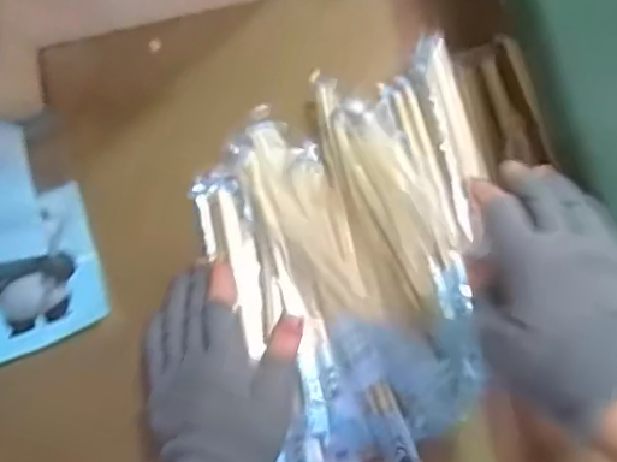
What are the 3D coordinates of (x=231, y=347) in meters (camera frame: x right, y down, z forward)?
(-0.048, 0.074, 0.455)

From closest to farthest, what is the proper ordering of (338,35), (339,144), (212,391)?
(212,391) < (339,144) < (338,35)

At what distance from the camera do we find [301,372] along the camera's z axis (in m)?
0.465

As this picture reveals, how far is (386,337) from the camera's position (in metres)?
0.458

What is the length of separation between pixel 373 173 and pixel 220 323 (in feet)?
0.500

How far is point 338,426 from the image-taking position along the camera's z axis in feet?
1.499

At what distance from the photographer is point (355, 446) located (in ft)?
1.495

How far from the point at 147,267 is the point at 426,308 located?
219mm

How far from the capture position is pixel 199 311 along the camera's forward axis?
484 millimetres

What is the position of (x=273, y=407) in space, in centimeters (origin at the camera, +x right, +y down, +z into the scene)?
(-2.0, 10.8, 43.3)

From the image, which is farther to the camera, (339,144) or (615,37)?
(615,37)

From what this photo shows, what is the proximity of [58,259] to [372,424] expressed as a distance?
25.6 centimetres

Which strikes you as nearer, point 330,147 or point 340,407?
point 340,407

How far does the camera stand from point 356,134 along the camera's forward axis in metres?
0.525

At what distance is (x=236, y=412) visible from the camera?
1.421 feet

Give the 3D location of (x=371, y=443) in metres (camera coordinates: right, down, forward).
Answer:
(0.041, 0.139, 0.455)

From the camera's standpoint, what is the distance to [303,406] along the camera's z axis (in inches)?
18.06

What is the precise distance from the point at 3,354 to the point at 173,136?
0.206 m

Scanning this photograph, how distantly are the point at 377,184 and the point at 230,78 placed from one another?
173 millimetres

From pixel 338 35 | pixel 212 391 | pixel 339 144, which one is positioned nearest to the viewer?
pixel 212 391

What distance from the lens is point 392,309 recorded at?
18.73 inches

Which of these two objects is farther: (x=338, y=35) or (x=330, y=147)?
(x=338, y=35)

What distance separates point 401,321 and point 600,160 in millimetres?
293
